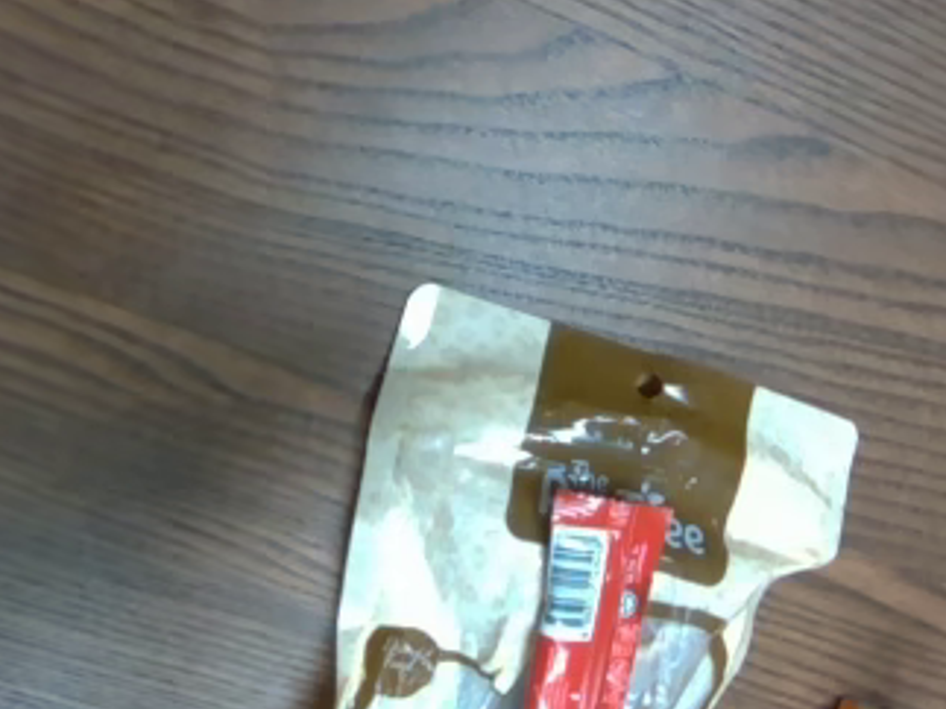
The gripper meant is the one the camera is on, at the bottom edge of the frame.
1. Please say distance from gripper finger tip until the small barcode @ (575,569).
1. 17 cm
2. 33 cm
1.
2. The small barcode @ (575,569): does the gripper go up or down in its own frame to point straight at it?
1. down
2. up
1.
